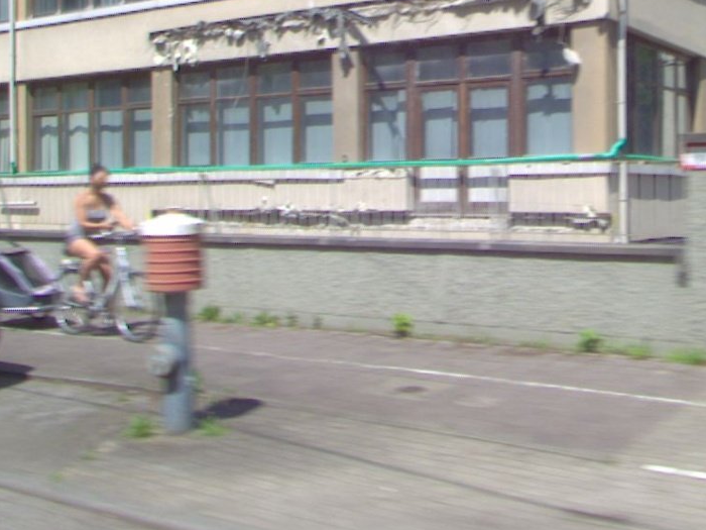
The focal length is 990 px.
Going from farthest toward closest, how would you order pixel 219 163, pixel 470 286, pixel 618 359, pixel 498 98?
pixel 219 163
pixel 498 98
pixel 470 286
pixel 618 359

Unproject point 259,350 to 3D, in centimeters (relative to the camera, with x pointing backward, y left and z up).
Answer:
(-967, 87, -77)

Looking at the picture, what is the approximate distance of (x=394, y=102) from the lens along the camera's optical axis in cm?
2175

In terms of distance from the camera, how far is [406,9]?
20660mm

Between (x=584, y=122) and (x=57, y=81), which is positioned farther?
(x=57, y=81)

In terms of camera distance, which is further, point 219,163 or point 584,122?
point 219,163

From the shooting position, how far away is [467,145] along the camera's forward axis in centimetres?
2029

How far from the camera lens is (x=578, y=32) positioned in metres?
18.4

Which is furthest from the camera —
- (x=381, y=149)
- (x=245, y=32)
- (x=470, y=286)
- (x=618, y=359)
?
(x=245, y=32)

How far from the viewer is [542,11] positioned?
18603mm

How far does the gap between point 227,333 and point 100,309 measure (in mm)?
1418

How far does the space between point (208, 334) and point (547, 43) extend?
11327mm

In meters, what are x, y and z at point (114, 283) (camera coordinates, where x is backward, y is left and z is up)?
(-10.27, 2.37, -0.16)

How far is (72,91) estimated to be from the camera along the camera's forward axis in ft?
93.0

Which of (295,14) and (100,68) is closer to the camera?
(295,14)

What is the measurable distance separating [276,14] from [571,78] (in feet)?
25.0

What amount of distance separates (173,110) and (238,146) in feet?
6.54

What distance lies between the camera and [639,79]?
2063 cm

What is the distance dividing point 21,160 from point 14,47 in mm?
3037

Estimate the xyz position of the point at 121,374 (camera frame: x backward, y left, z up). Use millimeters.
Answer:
(-8671, 1923, -870)

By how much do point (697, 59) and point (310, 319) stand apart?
15553 millimetres

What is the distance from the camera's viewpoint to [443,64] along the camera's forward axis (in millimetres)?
20811

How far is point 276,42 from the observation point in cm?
2295
